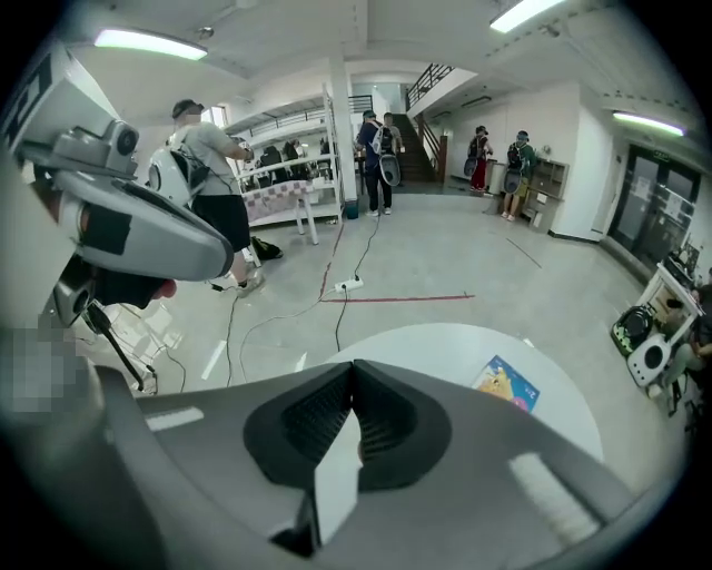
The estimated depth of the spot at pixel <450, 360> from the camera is 22.8 cm.
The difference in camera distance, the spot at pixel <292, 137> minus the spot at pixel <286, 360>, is 119.8 cm.
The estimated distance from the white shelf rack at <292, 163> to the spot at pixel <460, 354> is 282.9 cm.
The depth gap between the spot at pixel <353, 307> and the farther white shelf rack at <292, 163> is 90.2 cm.
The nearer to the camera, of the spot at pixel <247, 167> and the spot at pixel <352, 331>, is the spot at pixel <352, 331>.
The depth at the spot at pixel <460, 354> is 23.0 cm.
